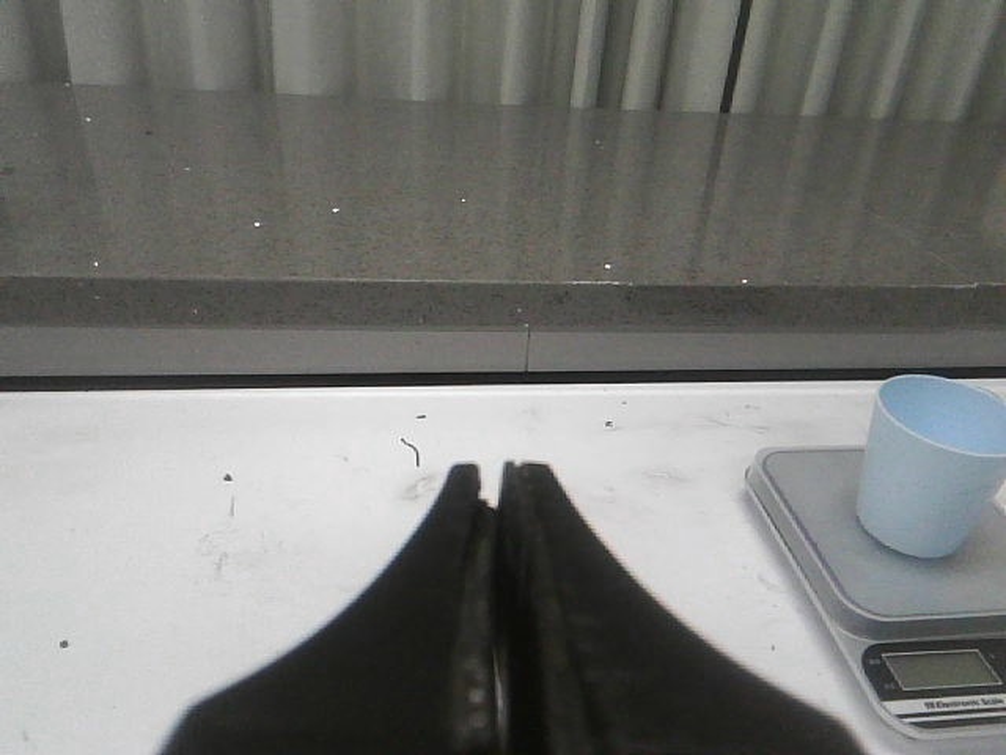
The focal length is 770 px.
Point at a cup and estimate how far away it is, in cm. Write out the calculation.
Position in the image: (934, 464)
Edge pixels: (919, 555), (950, 380)
Apparent size = sqrt((950 - 919)^2 + (555 - 380)^2) = 178 px
Real size ≈ 10.1 cm
Depth = focal length * real size / apparent size = 770 * 10.1 / 178 = 43.7 cm
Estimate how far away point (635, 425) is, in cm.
60.1
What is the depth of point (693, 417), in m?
0.617
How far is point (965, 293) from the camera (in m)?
0.644
